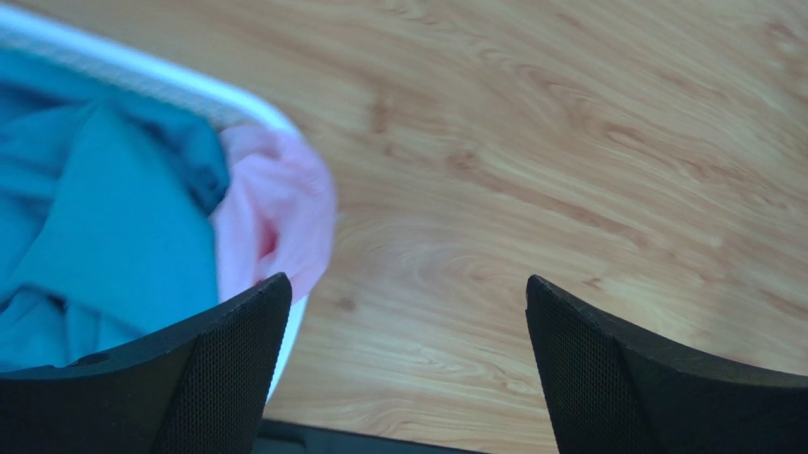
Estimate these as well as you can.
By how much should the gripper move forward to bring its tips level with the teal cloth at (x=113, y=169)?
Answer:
104 millimeters along the approach axis.
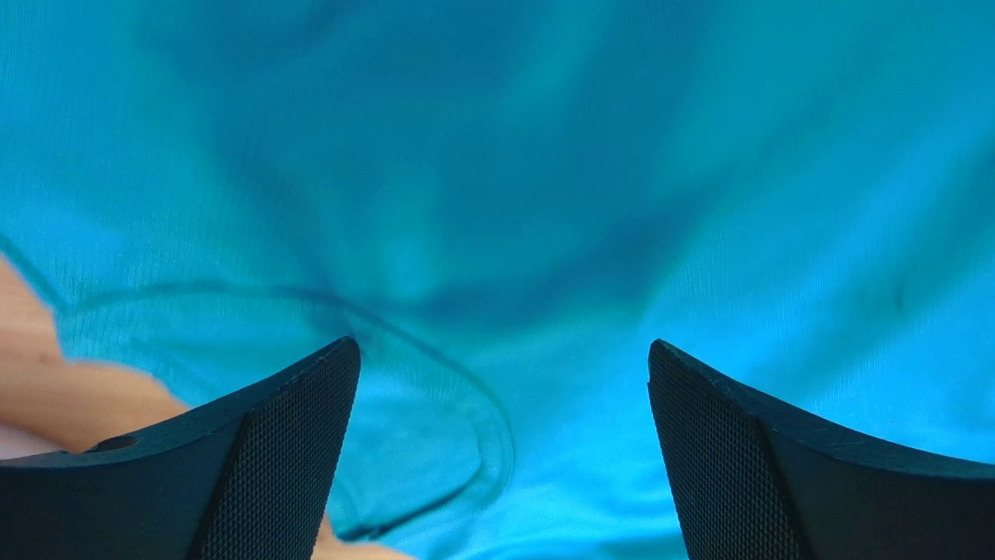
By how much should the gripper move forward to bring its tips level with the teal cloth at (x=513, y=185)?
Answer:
21 millimeters along the approach axis.
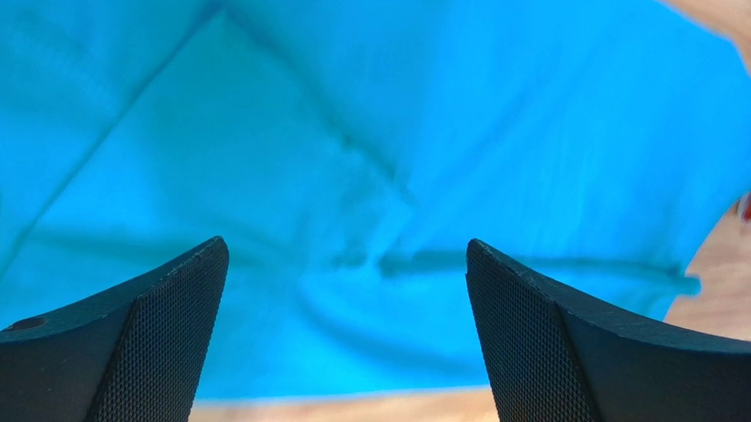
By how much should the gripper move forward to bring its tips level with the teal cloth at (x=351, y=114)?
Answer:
97 millimeters along the approach axis.
